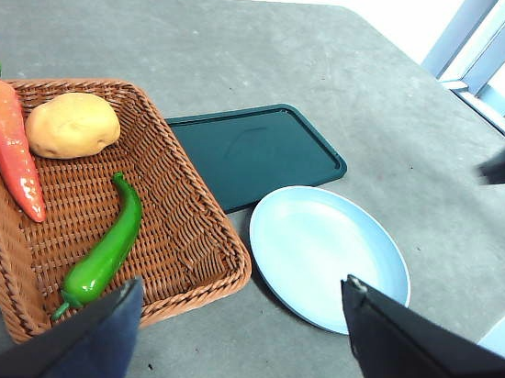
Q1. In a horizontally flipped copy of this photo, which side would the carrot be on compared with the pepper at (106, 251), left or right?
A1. right

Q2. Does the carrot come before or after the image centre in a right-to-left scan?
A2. after

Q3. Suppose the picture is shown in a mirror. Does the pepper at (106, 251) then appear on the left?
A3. no

